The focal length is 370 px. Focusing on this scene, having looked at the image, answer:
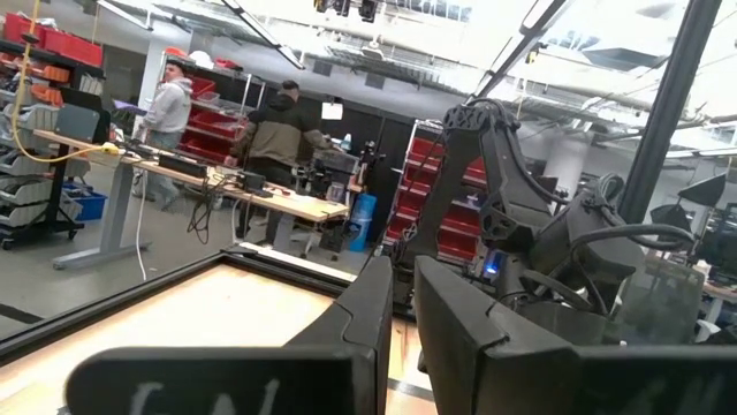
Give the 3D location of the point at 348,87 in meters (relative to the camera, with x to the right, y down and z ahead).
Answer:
(-0.318, -1.689, 5.092)

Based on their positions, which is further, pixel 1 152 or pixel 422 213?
pixel 1 152

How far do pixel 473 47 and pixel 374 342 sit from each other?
181.65 inches

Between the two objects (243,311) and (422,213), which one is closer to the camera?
(243,311)

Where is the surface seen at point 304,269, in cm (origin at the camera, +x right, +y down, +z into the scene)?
(-14.5, 12.7, 81.0)

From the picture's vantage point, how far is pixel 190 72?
15.499 ft

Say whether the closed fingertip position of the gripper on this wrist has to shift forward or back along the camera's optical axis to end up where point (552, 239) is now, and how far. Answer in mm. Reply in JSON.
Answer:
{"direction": "forward", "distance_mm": 228}

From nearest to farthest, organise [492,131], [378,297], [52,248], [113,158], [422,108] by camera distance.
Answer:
[378,297]
[492,131]
[113,158]
[52,248]
[422,108]

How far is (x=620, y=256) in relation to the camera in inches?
11.64

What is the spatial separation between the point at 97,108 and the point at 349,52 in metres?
3.315

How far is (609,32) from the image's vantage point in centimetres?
337.9

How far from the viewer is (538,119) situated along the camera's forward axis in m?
4.826

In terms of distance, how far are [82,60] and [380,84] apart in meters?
3.451

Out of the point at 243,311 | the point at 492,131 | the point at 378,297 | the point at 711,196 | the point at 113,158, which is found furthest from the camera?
the point at 711,196

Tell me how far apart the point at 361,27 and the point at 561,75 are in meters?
2.320

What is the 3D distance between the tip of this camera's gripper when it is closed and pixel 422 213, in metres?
0.568

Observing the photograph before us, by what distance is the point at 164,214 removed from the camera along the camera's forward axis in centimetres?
373.0

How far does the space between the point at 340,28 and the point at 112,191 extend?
301.1 centimetres

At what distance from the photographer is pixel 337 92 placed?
16.726ft

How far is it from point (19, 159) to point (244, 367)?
3156mm

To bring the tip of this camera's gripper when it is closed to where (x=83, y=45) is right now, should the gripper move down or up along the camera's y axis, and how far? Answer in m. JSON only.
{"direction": "up", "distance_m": 1.049}

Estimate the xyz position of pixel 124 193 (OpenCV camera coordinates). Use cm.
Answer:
(-175.1, -12.5, 262.5)

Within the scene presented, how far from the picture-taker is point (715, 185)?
3.357 metres

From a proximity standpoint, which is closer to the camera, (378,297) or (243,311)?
(378,297)

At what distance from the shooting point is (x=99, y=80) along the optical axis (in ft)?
7.995

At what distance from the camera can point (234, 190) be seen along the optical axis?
204.3cm

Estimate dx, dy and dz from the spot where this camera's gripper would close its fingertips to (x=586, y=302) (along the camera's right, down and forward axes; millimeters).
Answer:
(171, 58, 202)
